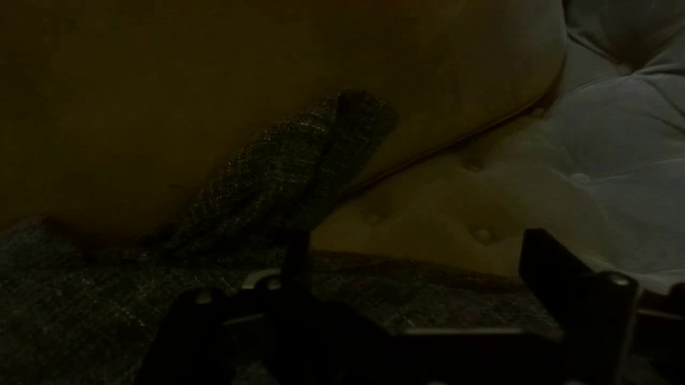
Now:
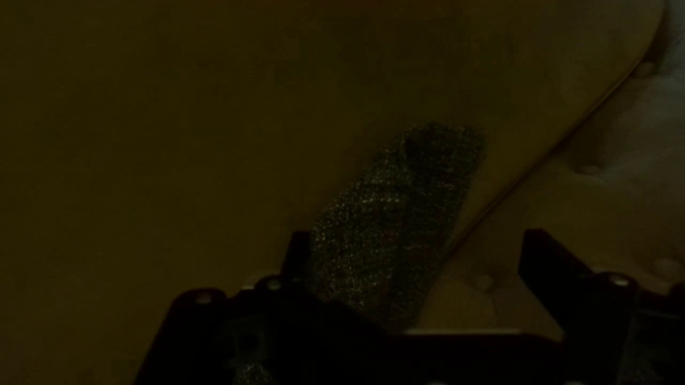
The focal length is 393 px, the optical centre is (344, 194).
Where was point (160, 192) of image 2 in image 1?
[171, 70]
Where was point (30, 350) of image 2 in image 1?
[59, 140]
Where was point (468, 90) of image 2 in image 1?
[398, 78]
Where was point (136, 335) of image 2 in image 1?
[128, 156]
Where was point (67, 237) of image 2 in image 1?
[104, 77]
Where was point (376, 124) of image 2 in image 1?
[327, 78]
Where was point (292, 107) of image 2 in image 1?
[274, 46]
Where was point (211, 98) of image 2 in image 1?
[222, 21]
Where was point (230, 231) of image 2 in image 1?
[208, 113]
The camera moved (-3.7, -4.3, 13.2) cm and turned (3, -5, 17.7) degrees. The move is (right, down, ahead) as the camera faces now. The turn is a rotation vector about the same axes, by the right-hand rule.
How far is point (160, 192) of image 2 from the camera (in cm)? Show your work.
Same point in image 1: (171, 70)
Lens distortion: small
With the camera's turn undone = (171, 70) rotated by (-3, 5, -17.7) degrees = (187, 146)
Shift in y = 146 - 192 = -46 px
Pixels from centre = 146 - 194 = -48 px
Depth = (focal length × move down - pixels from centre × move ahead) / shift = (393 × (-4.3) - (-48) × 13.2) / (-46) = (-1689.9 - (-633.6)) / (-46) = -1056.3 / (-46) = 23.0 cm
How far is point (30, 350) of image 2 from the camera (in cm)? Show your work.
Same point in image 1: (59, 140)
Lens distortion: small
With the camera's turn undone = (59, 140) rotated by (-3, 5, -17.7) degrees = (108, 242)
Shift in y = 242 - 350 = -108 px
Pixels from centre = 242 - 194 = 48 px
Depth = (focal length × move down - pixels from centre × move ahead) / shift = (393 × (-4.3) - 48 × 13.2) / (-108) = (-1689.9 - 633.6) / (-108) = -2323.5 / (-108) = 21.5 cm
